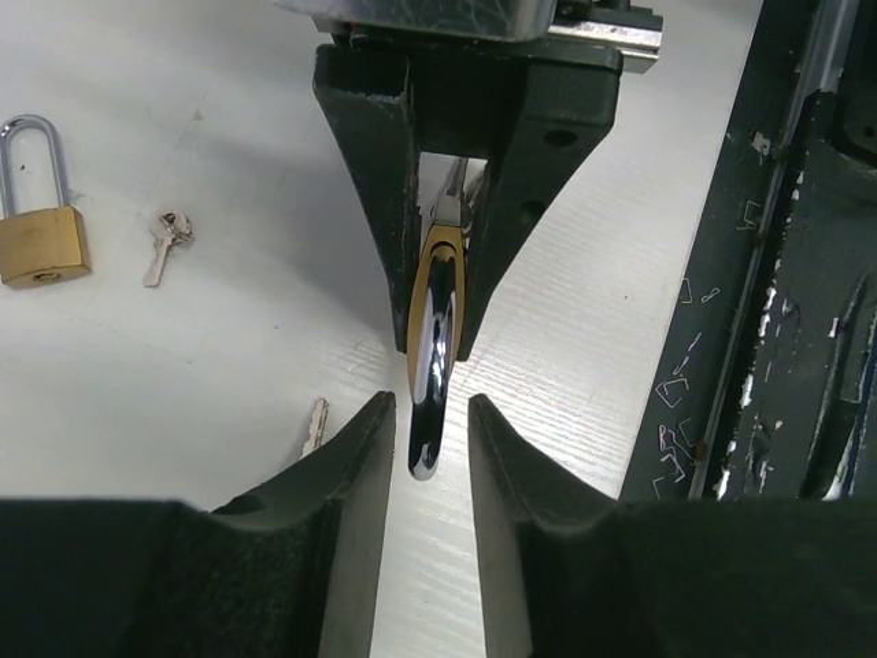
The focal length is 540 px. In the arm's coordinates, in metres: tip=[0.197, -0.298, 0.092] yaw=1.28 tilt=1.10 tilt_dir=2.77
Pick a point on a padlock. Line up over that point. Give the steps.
Padlock: at (44, 250)
Spot straight below the gripper: (428, 403)
Gap right in the image ≈ -0.143 m
Gap up in the image ≈ 0.062 m
Image right, in the arm's axes = (cos(yaw), sin(yaw)) = (cos(1.28), sin(1.28)) = (0.287, 0.958)
Image up, in the arm's axes = (-sin(yaw), cos(yaw)) = (-0.958, 0.287)
Move = gap right × image right + gap up × image up = -0.143 × (0.287, 0.958) + 0.062 × (-0.958, 0.287) = (-0.100, -0.119) m
Goal = tip + move = (0.197, -0.298) + (-0.100, -0.119) = (0.097, -0.417) m
Distance to move = √((-0.100)² + (-0.119)²) = 0.155 m
Lined up to begin with (within 0.02 m)? 0.155 ≥ 0.02, so no
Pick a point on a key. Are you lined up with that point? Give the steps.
Key: at (171, 229)
Spot straight below the gripper: (428, 403)
Gap right in the image ≈ -0.099 m
Gap up in the image ≈ 0.077 m
Image right, in the arm's axes = (cos(yaw), sin(yaw)) = (cos(1.28), sin(1.28)) = (0.287, 0.958)
Image up, in the arm's axes = (-sin(yaw), cos(yaw)) = (-0.958, 0.287)
Move = gap right × image right + gap up × image up = -0.099 × (0.287, 0.958) + 0.077 × (-0.958, 0.287) = (-0.102, -0.073) m
Goal = tip + move = (0.197, -0.298) + (-0.102, -0.073) = (0.095, -0.371) m
Distance to move = √((-0.102)² + (-0.073)²) = 0.125 m
Lined up (within 0.02 m)? 0.125 ≥ 0.02, so no
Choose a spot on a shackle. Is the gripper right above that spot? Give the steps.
Shackle: at (22, 122)
Spot straight below the gripper: (428, 403)
Gap right in the image ≈ -0.164 m
Gap up in the image ≈ 0.121 m
Image right, in the arm's axes = (cos(yaw), sin(yaw)) = (cos(1.28), sin(1.28)) = (0.287, 0.958)
Image up, in the arm's axes = (-sin(yaw), cos(yaw)) = (-0.958, 0.287)
Move = gap right × image right + gap up × image up = -0.164 × (0.287, 0.958) + 0.121 × (-0.958, 0.287) = (-0.163, -0.122) m
Goal = tip + move = (0.197, -0.298) + (-0.163, -0.122) = (0.034, -0.420) m
Distance to move = √((-0.163)² + (-0.122)²) = 0.204 m
Lined up (within 0.02 m)? 0.204 ≥ 0.02, so no
